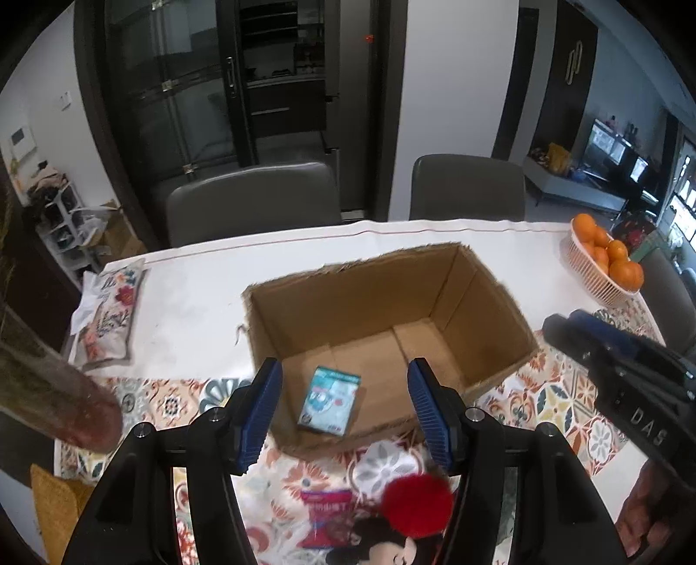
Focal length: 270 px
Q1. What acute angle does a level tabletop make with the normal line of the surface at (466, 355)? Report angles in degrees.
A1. 1

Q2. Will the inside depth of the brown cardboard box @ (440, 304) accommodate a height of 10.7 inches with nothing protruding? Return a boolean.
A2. False

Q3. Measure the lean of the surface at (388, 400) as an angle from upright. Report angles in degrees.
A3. 87

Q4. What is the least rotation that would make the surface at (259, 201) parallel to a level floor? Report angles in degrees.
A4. 64

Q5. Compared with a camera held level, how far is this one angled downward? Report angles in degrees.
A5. 50

